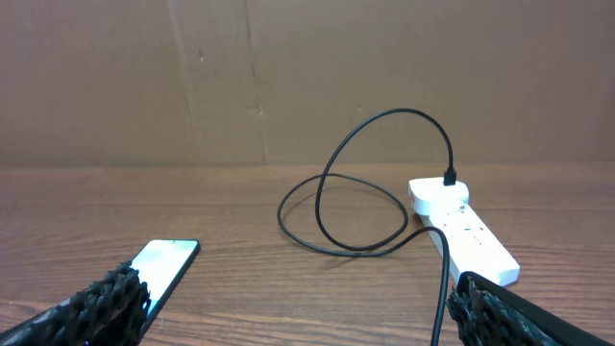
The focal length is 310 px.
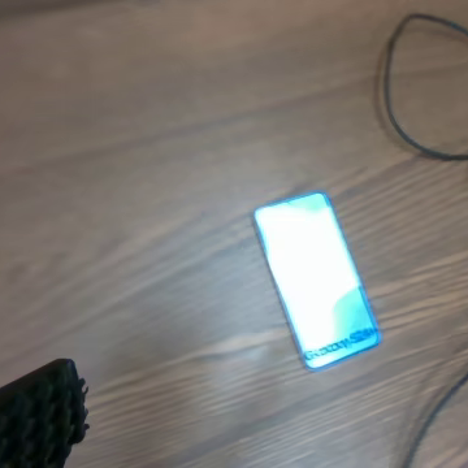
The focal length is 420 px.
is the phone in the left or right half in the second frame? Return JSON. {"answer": "right"}
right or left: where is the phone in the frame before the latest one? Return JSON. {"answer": "left"}
